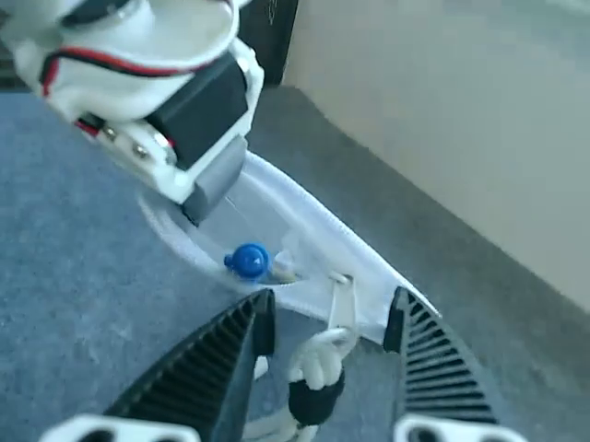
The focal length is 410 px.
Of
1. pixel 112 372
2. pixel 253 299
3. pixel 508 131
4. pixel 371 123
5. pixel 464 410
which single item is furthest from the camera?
pixel 371 123

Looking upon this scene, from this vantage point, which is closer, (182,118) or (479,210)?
(182,118)

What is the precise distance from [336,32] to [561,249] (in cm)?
43.9

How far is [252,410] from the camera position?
258 mm

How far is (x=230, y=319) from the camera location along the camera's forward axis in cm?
11.1

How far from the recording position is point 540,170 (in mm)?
449

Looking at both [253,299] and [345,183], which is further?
[345,183]

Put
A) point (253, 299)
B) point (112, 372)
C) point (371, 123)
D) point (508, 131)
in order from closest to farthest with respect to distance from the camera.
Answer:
1. point (253, 299)
2. point (112, 372)
3. point (508, 131)
4. point (371, 123)

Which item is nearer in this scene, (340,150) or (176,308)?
(176,308)

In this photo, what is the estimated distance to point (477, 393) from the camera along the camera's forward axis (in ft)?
0.279

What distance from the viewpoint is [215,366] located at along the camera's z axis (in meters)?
0.095

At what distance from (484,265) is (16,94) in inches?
21.72

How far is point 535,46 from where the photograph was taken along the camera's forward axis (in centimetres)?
42.8

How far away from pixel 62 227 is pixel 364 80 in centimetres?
45.1

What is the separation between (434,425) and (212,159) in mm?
111

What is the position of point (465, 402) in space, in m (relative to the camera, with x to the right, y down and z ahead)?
(0.031, 0.036, 0.083)

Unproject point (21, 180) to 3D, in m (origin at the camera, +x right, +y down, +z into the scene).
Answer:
(-0.248, -0.036, 0.362)

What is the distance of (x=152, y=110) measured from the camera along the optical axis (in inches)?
4.93

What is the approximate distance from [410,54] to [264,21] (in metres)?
0.275

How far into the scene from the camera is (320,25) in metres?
0.667

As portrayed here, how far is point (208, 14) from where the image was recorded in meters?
0.133

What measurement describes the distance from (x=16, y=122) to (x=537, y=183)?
1.812 feet

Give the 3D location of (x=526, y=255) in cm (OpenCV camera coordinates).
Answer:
(24.5, 3.8, 46.6)
